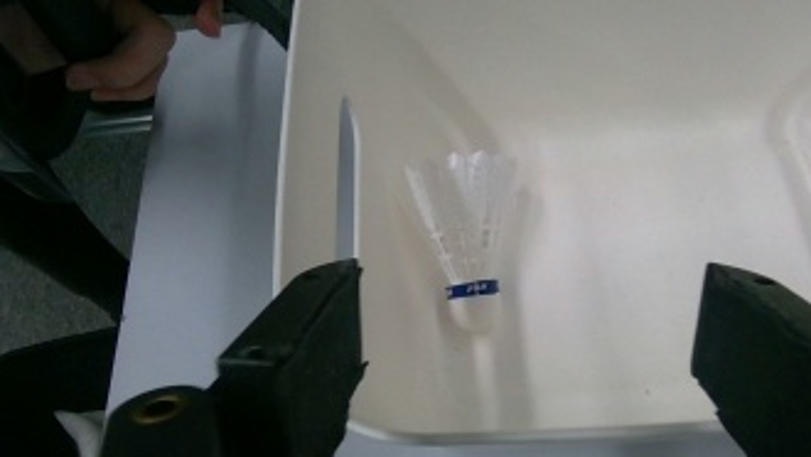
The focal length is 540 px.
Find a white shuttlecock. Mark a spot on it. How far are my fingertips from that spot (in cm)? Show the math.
Where the fingertips would meet: at (518, 286), depth ≈ 11.2 cm
White shuttlecock: at (460, 185), depth ≈ 24.4 cm
Ahead = object depth - fingertip depth = 24.4 - 11.2 = 13.2 cm
Right of the fingertips ≈ -1.6 cm
Down from the fingertips ≈ -3.8 cm
Straight-line distance = √(ahead² + right² + down²) = √(13.2² + (-1.6)² + (-3.8)²) = 13.8 cm
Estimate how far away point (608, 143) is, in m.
0.305
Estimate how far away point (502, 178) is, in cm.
25.0
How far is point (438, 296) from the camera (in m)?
0.271
